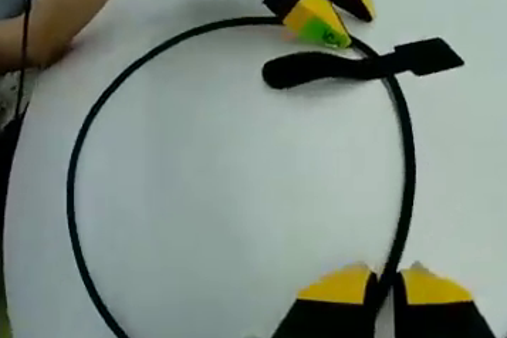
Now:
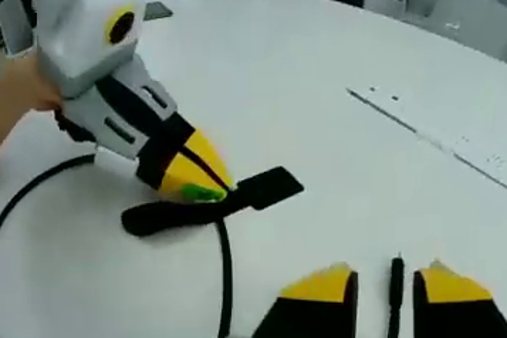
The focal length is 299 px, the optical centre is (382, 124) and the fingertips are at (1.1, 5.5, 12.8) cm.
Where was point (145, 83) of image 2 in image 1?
out of view
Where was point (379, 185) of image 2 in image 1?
out of view
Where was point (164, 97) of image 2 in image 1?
out of view
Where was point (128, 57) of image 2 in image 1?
out of view
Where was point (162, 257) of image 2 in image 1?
[308, 112]
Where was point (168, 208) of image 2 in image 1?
[321, 59]
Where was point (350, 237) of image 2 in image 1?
out of view
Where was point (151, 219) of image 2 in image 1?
[298, 70]
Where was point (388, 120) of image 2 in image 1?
out of view
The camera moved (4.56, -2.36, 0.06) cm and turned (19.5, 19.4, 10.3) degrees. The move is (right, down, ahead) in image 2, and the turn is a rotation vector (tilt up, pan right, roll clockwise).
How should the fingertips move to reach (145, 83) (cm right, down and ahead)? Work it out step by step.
In image 1: out of view, so can't triangulate
Depth: about 16.7 cm
Right of the camera: about -17.3 cm
Down from the camera: about -3.0 cm
Offset = (right, down, depth) - fingertips = (-17.3, -3.0, 16.7) - (1.1, 5.5, 12.8) = (-18.4, -8.5, 3.9) cm
Between the fingers? no
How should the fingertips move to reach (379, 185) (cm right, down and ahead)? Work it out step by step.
In image 1: out of view, so can't triangulate
Depth: about 25.1 cm
Right of the camera = (x - centre x) * depth / focal length = (379 - 382) * 25.1 / 299 = -0.3 cm
Down from the camera = (y - centre y) * depth / focal length = (185 - 124) * 25.1 / 299 = 5.1 cm
Offset = (right, down, depth) - fingertips = (-0.3, 5.1, 25.1) - (1.1, 5.5, 12.8) = (-1.4, -0.4, 12.3) cm
Between the fingers? no
